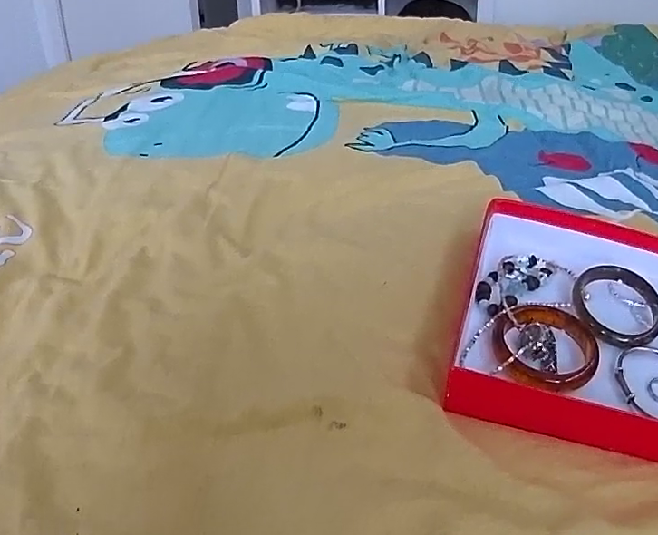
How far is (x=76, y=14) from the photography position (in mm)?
2136

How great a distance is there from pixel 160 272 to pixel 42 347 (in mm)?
117

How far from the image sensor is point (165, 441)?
299mm

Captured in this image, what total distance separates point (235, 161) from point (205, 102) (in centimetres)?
24.6

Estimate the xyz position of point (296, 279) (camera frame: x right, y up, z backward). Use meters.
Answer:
(-0.024, -0.009, -0.428)

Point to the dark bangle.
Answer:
[620, 305]

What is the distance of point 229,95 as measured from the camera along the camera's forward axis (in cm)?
81.5

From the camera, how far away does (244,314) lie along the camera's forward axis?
39.7 centimetres

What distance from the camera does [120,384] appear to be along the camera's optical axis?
0.339m

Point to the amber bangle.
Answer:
(547,347)

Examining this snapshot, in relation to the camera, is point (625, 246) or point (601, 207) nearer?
point (625, 246)

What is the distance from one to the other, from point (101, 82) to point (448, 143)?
73.4 centimetres

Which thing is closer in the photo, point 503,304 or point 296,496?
point 296,496

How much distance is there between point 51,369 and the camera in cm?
35.3

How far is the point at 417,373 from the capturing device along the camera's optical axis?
34.2 cm

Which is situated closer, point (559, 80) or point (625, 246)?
point (625, 246)

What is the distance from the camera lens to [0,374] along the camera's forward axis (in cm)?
34.9

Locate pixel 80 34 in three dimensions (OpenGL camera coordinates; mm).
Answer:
(-1079, 1103, -2190)

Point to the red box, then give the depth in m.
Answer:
(600,429), 0.282 m

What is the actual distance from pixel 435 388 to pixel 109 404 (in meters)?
0.204
